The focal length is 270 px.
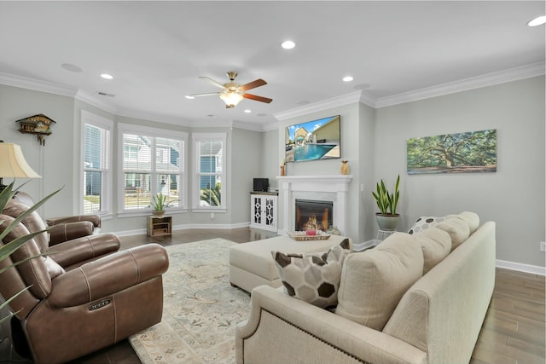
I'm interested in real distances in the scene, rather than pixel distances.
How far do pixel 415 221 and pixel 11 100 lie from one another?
636 centimetres

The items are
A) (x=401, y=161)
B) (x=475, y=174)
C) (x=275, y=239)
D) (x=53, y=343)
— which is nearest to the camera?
(x=53, y=343)

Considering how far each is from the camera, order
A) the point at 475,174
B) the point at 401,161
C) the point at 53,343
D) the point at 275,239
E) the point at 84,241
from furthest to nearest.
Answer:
the point at 401,161 → the point at 475,174 → the point at 275,239 → the point at 84,241 → the point at 53,343

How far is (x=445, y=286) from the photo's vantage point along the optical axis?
41.2 inches

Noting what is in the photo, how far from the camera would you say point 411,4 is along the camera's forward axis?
228cm

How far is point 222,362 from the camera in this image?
67.9 inches

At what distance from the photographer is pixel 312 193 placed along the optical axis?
5.18 metres

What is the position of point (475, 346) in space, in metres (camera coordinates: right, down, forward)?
(1.46, 1.18, 1.94)

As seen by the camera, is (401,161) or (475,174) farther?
(401,161)

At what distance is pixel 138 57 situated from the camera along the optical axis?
3238 millimetres

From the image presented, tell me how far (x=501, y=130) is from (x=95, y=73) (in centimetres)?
563

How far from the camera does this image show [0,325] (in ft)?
6.17

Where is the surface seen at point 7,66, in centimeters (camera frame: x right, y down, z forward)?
(-344, -150, 349)

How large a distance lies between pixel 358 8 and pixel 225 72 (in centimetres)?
192

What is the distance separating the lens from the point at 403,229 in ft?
15.0

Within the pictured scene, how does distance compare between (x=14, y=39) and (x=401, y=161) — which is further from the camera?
(x=401, y=161)

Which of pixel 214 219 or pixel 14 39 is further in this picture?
pixel 214 219

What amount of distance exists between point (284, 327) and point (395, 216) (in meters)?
3.53

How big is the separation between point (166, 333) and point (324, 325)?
1.53 m

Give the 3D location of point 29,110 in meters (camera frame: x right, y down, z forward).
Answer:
(-3.59, -1.06, 3.97)

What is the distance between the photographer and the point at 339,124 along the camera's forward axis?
15.7 ft

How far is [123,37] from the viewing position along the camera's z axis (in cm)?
280

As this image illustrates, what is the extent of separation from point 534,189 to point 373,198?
211 centimetres
